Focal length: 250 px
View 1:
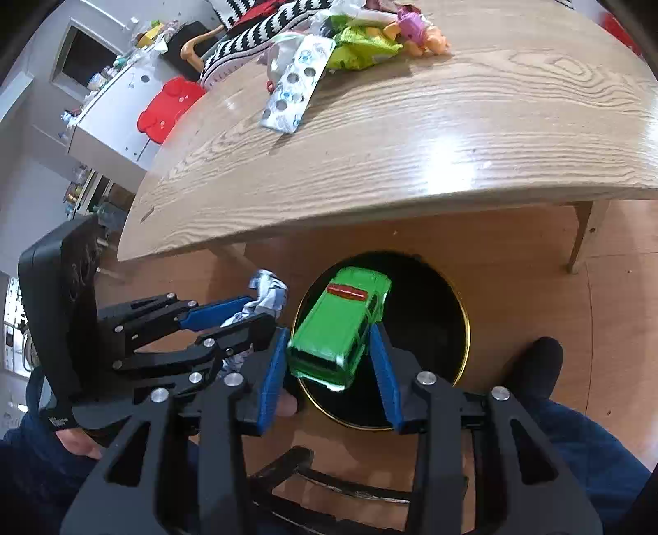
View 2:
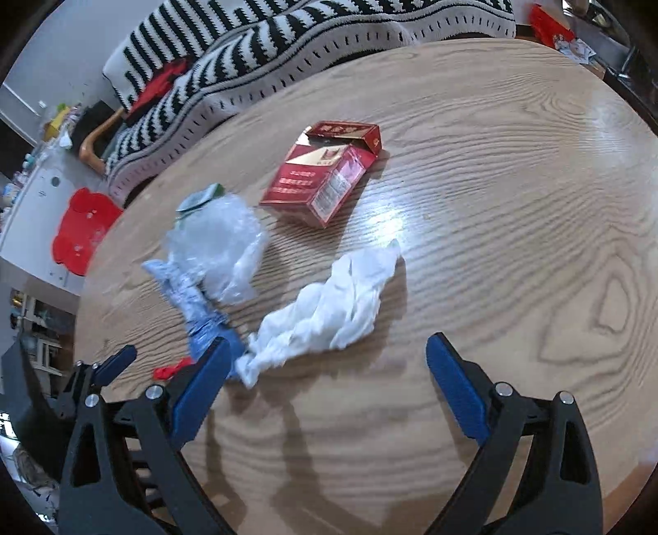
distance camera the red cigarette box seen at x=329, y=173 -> Roughly 15.5 centimeters.
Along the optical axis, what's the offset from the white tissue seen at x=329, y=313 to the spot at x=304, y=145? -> Roughly 5.6 centimeters farther from the camera.
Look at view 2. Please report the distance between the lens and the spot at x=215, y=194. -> That's 22.9 centimeters.
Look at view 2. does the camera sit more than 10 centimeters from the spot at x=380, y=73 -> yes
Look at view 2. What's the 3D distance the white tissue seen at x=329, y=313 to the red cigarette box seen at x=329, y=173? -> Somewhere around 8.9 centimeters.
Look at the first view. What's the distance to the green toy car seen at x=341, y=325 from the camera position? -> About 11.5 centimeters from the camera.
